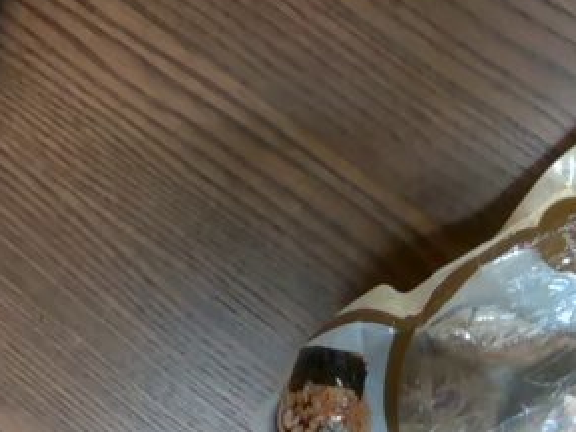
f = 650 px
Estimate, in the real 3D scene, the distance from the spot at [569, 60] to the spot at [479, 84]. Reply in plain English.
0.028 metres or so.
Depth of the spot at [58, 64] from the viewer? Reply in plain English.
Roughly 0.244 metres from the viewpoint.
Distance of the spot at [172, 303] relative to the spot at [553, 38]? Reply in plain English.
I get 0.160 metres.
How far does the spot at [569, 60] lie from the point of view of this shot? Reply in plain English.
Close to 0.203 metres.
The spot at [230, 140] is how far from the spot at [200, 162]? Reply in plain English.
Best guess: 0.014 metres.
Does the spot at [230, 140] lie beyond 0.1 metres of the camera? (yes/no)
yes
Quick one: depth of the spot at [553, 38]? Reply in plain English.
0.203 metres, roughly.
